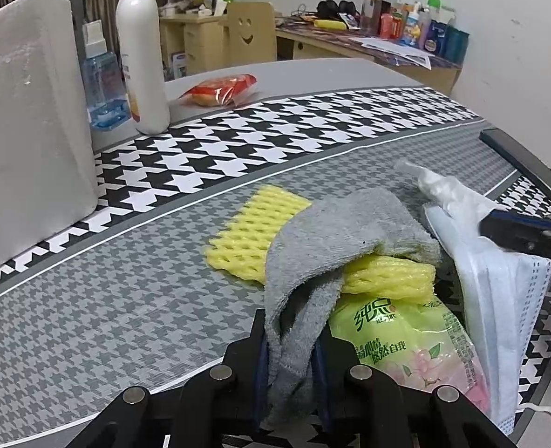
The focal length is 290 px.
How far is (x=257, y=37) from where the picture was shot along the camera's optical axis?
92.1 cm

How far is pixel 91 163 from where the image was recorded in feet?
0.661

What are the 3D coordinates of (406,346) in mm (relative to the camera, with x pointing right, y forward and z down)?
(49, 93, 46)

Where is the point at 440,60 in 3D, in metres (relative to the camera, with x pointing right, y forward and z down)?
(0.564, 0.762, -0.588)

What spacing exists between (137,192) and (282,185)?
4.31 inches

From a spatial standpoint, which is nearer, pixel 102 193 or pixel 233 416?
pixel 233 416

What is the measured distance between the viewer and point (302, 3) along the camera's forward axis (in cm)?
136.6

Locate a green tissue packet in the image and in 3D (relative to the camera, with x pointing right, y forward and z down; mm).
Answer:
[404, 334], at (49, 96, 42)

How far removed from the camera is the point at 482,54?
735mm

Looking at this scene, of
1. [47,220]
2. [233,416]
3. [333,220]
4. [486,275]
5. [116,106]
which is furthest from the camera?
[116,106]

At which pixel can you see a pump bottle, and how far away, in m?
(143, 50), 0.197 m

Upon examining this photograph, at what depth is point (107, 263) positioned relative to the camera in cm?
15.3

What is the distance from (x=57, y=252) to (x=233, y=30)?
1.223m

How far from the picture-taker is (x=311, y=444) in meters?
0.092

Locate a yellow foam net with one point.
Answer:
(250,231)

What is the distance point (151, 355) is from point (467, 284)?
0.142 meters

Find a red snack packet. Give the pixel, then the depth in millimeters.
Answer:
[220,89], 291 millimeters

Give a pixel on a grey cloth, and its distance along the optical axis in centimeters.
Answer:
(334, 236), 11.2 centimeters

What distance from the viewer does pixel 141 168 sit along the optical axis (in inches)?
8.67

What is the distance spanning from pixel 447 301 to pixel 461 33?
1144mm

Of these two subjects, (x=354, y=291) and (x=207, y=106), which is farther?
(x=207, y=106)

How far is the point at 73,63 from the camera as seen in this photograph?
0.620ft

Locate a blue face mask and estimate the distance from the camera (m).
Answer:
[506,292], 0.079 m
